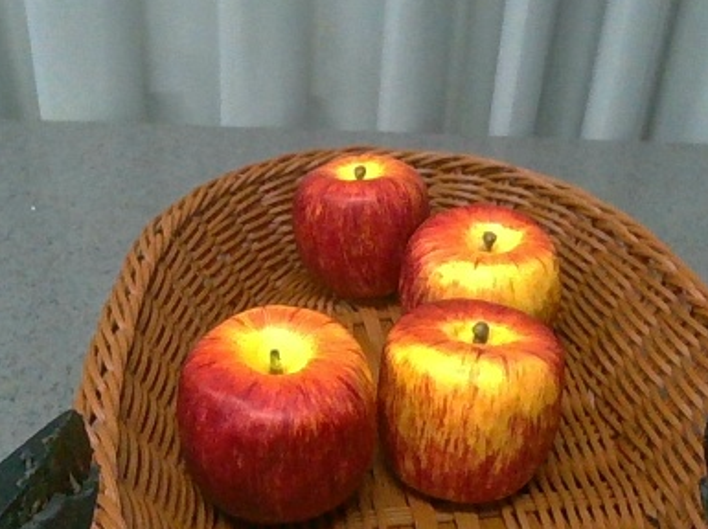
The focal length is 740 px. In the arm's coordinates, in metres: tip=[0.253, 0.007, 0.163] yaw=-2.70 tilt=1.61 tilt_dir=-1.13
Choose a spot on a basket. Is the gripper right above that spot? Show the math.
Basket: at (633, 307)
Spot straight below the gripper: below the image
Gap right in the image ≈ 0.131 m
Gap up in the image ≈ 0.196 m
Image right, in the arm's axes = (cos(yaw), sin(yaw)) = (cos(-2.70), sin(-2.70)) = (-0.904, -0.427)
Image up, in the arm's axes = (-sin(yaw), cos(yaw)) = (0.427, -0.904)
Move = gap right * image right + gap up * image up = 0.131 * (-0.904, -0.427) + 0.196 * (0.427, -0.904) = (-0.035, -0.233) m
New position = tip + move = (0.253, 0.007) + (-0.035, -0.233) = (0.218, -0.226) m
Distance to move = sqrt((-0.035)^2 + (-0.233)^2) = 0.236 m
Lined up (within 0.02 m)? 0.236 >= 0.02, so no
